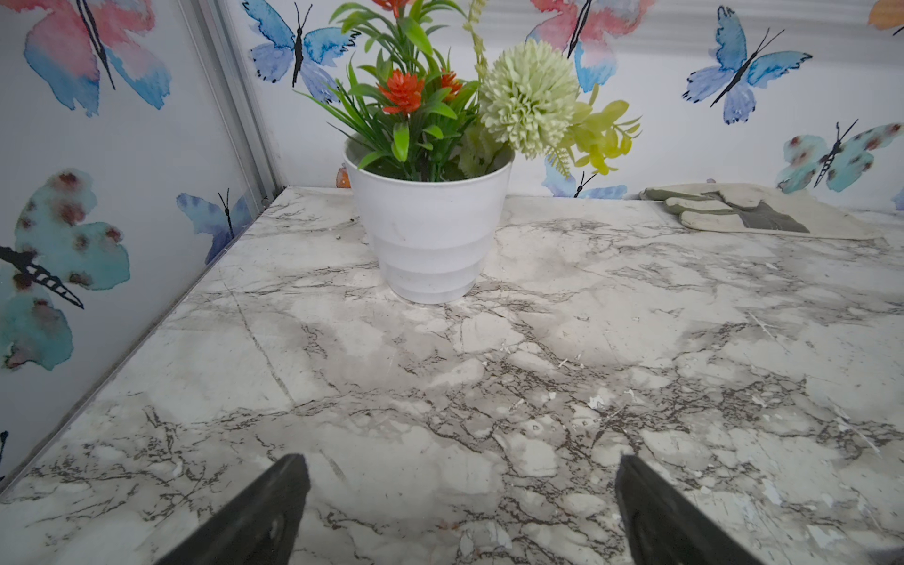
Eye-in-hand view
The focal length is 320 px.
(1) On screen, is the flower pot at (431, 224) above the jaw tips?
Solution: Yes.
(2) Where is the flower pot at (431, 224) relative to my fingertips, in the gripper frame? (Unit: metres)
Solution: 0.017 metres left, then 0.027 metres up, then 0.147 metres forward.
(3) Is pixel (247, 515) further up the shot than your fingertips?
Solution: No.
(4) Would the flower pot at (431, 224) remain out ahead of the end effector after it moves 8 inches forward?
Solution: No.
